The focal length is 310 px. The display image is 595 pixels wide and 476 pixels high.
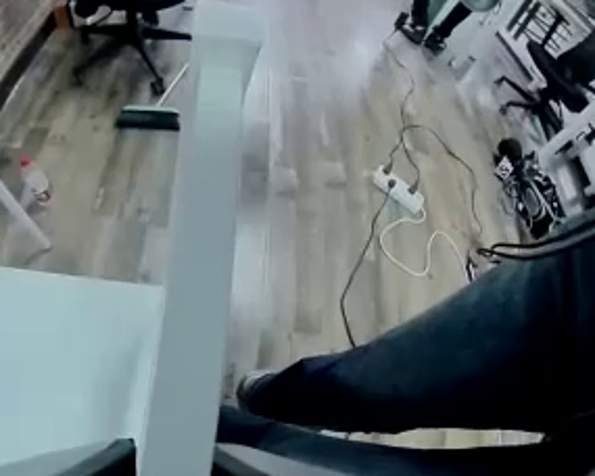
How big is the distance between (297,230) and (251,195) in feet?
0.658

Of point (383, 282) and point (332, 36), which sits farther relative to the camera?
point (332, 36)

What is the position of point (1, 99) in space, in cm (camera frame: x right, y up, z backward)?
(-119.0, 69.1, -93.3)

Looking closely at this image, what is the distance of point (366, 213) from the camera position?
126.6cm

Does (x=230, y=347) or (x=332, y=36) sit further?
(x=332, y=36)

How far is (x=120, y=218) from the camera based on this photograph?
3.010 ft

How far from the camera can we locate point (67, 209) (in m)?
0.862

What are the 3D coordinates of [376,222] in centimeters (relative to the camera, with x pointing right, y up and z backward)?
(29.4, 5.9, -126.4)

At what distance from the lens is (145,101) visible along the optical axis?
119.5cm

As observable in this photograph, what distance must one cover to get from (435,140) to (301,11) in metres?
1.192

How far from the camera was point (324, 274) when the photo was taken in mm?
1081

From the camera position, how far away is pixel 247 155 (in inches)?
47.84

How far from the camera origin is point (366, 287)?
1118 mm

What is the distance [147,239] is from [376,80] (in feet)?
4.984

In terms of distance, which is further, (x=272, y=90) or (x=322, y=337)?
(x=272, y=90)

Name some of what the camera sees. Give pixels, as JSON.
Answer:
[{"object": "thin white backrest", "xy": [197, 268]}]

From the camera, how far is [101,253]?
2.761 feet

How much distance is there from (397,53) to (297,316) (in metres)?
1.897
